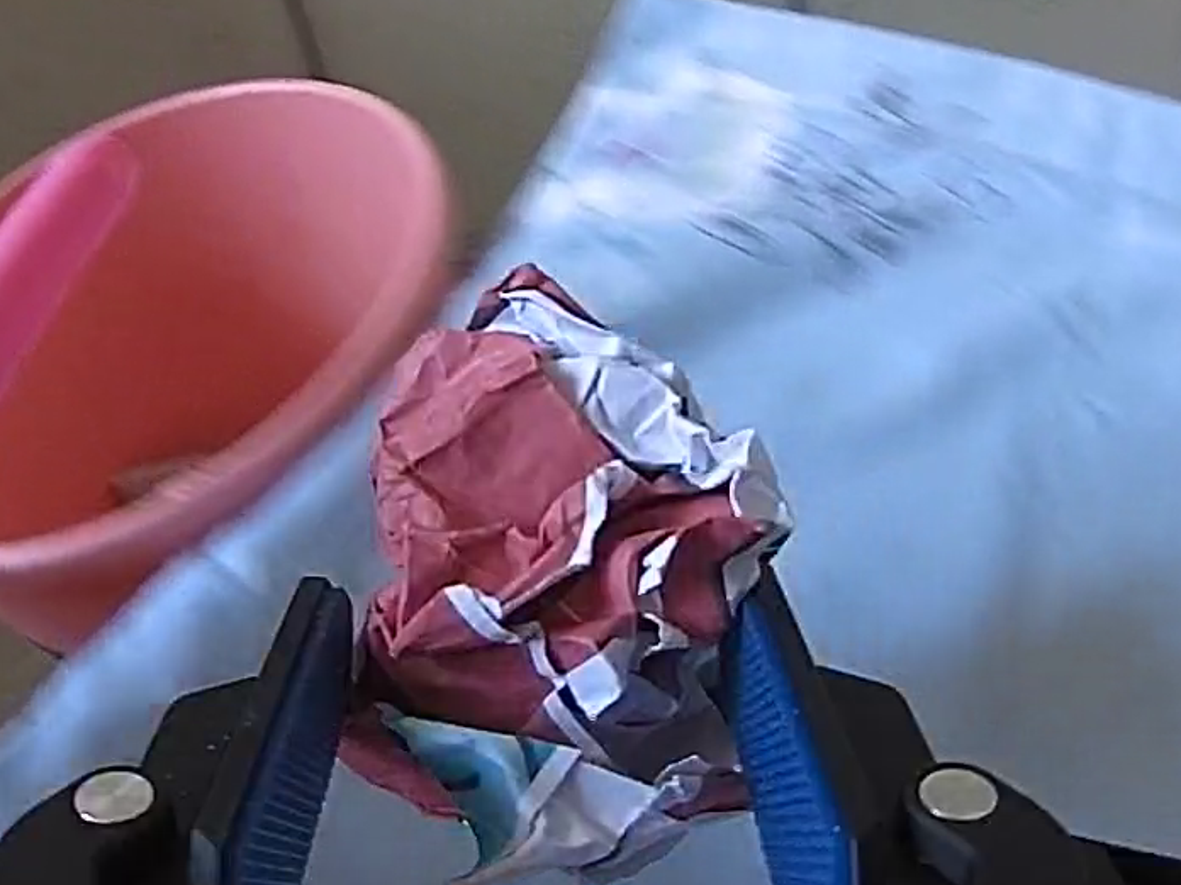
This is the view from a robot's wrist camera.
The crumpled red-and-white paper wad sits 4 inches from the camera.
